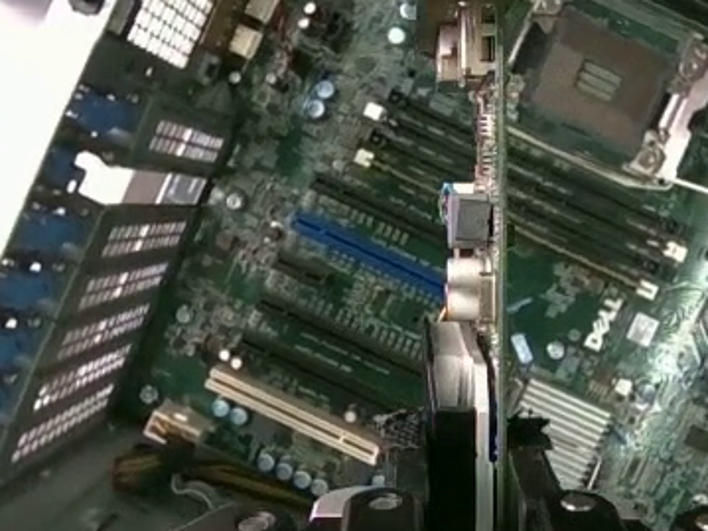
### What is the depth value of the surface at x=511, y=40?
The surface at x=511, y=40 sits 13.6 in from the camera.

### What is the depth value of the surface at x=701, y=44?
The surface at x=701, y=44 sits 13.3 in from the camera.

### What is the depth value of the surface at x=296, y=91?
The surface at x=296, y=91 sits 14.3 in from the camera.

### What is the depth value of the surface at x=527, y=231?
The surface at x=527, y=231 sits 13.9 in from the camera.

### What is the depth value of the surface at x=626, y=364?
The surface at x=626, y=364 sits 14.0 in from the camera.

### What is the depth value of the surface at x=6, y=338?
The surface at x=6, y=338 sits 10.2 in from the camera.

